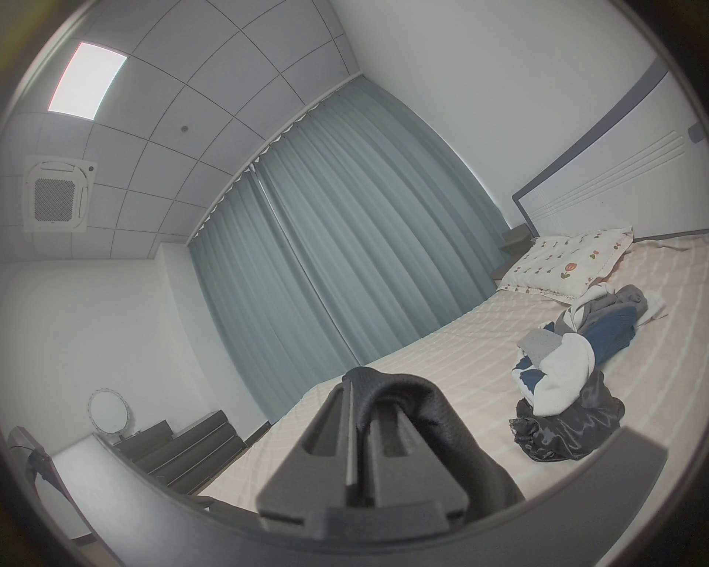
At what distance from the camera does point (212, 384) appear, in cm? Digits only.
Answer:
178.2
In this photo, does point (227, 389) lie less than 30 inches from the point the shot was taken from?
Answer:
Nope
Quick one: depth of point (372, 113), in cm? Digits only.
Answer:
149.0
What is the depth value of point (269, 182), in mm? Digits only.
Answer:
1851
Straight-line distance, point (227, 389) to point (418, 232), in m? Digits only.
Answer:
2.726
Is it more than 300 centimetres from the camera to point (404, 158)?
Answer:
Nope
